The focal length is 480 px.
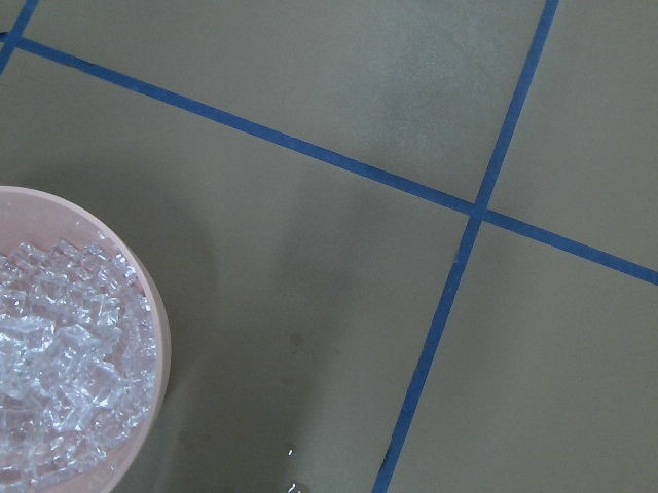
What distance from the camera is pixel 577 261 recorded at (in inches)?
14.27

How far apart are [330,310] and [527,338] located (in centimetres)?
14.9

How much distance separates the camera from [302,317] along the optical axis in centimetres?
35.6

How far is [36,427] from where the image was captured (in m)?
0.308

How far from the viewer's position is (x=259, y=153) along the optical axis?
37.3 centimetres

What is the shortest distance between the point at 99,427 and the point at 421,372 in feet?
0.731

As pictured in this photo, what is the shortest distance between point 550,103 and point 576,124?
0.026 meters

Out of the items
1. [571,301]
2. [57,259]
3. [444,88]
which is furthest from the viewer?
[444,88]

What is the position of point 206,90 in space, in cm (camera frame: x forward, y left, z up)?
(38.0, 9.9, 12.3)

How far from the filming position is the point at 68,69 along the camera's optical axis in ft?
1.256

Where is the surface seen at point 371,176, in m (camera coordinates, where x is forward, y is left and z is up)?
(0.371, -0.032, 0.054)

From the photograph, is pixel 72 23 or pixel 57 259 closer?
pixel 57 259

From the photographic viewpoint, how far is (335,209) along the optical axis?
0.367 metres

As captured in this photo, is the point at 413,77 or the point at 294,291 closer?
the point at 294,291

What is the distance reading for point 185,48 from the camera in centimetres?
38.5

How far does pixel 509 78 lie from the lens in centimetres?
38.3

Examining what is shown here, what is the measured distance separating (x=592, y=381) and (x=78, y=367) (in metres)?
0.361

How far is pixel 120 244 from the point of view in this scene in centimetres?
27.0

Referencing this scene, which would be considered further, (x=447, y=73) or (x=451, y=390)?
(x=447, y=73)

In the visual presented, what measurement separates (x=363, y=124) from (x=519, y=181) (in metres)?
0.130

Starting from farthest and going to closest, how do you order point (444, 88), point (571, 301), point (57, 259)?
point (444, 88), point (571, 301), point (57, 259)

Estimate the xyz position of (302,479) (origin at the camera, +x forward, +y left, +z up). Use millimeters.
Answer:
(340, 20, -168)

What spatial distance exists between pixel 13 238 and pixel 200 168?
0.137 meters
